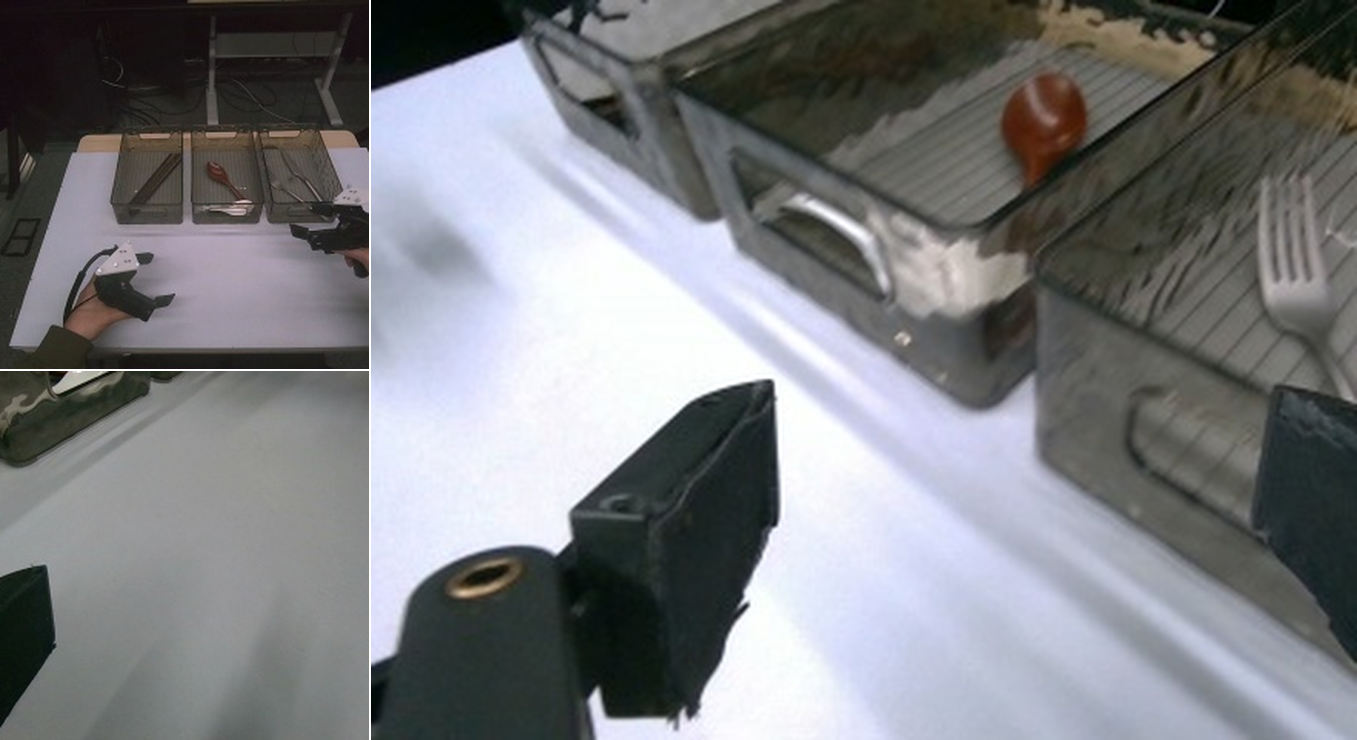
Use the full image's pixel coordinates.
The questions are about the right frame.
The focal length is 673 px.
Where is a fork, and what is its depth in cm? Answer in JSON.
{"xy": [1294, 270], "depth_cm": 25.6}
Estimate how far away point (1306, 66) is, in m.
0.258
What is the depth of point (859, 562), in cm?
19.3
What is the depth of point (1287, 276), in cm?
25.5
